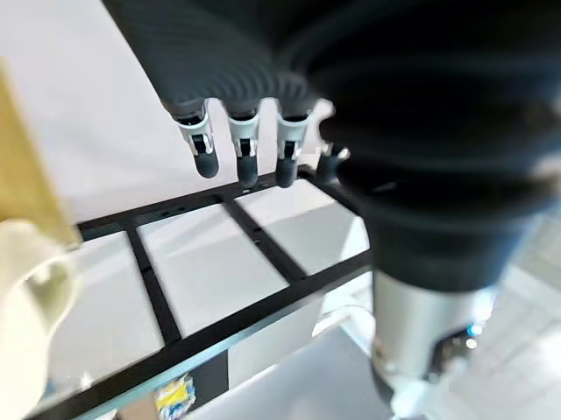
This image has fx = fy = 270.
Query: I need the actual distance from the spot at pixel [11, 129] to the spot at pixel [479, 311], not the on-screen one.
Result: roughly 0.416 m
Query: Estimate the camera's range to the spot at pixel [488, 51].
Result: Roughly 0.037 m.
Query: What's the camera's distance to the spot at pixel [188, 25]?
Result: Looks like 0.056 m.
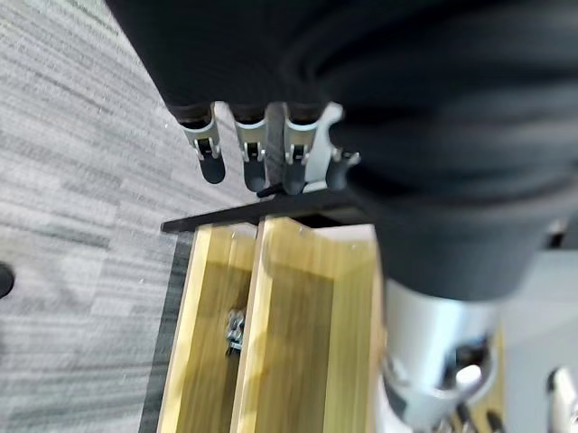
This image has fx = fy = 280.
Query: I need the actual distance from the spot at pixel [226, 72] to the spot at pixel [201, 367], not the on-screen one.
Result: roughly 0.557 m
Query: Estimate the camera's range to the spot at pixel [382, 249].
Result: Roughly 0.075 m.
Query: What's the camera's distance to the spot at pixel [340, 310]?
Result: Looks like 0.489 m.
